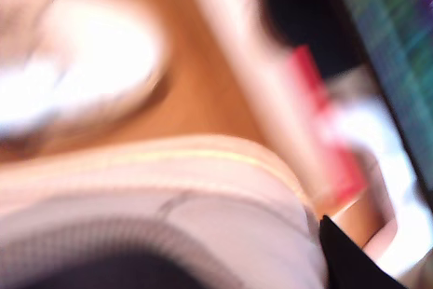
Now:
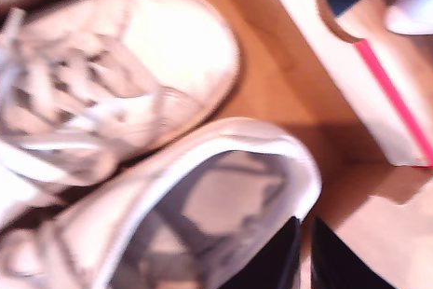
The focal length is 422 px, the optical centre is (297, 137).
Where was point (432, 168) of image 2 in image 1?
hidden
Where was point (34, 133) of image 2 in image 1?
out of view
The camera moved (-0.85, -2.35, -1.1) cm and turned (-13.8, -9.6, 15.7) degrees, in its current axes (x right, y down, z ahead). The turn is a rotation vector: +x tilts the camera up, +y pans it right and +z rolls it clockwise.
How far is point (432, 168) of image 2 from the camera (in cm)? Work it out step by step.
Same point in image 1: hidden, so can't triangulate
Estimated depth ≈ 23.7 cm
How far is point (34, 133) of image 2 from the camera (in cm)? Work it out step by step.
Same point in image 1: out of view, so can't triangulate
Estimated depth ≈ 18.6 cm
